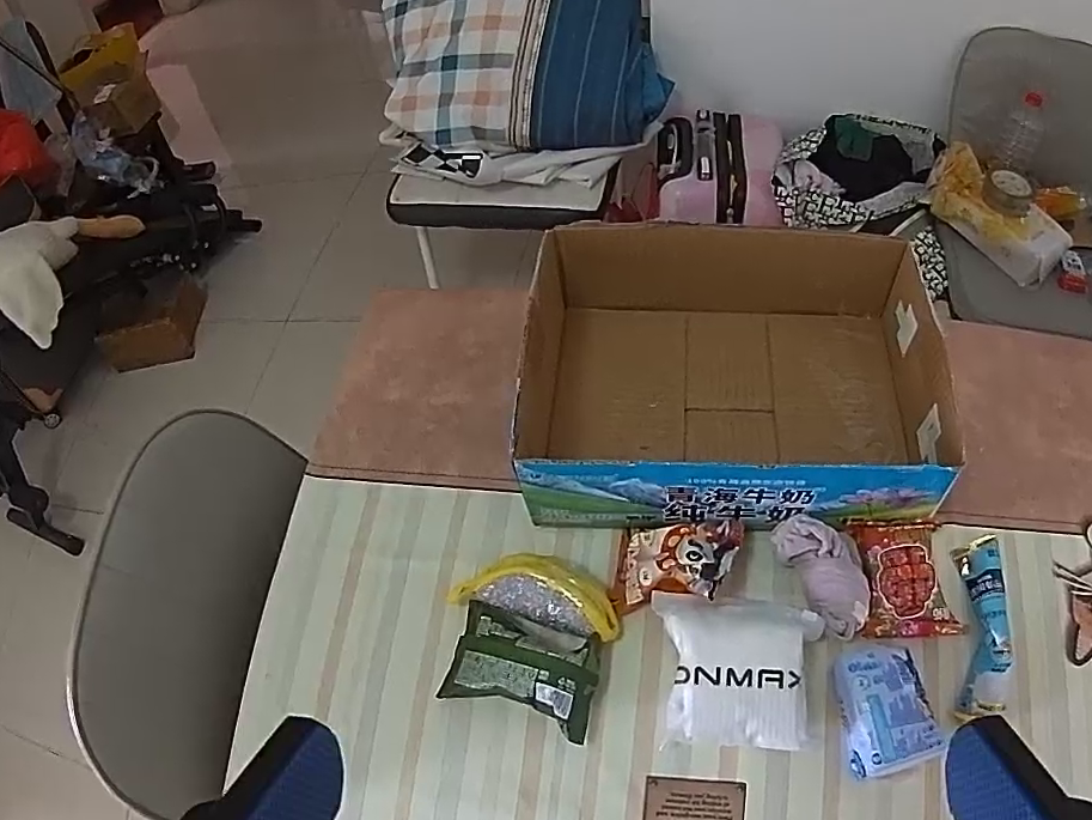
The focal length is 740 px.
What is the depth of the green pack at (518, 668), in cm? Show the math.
True size ≈ 10.5 cm
Opposite edges: (456, 647), (595, 694)
Size in the image = √((595 − 456)² + (694 − 647)²) = 147 px
Depth = focal length × true size ÷ size in the image = 740 × 10.5 ÷ 147 = 52.9 cm
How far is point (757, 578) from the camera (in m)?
0.548
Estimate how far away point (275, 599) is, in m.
0.540
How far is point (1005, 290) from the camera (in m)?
1.047
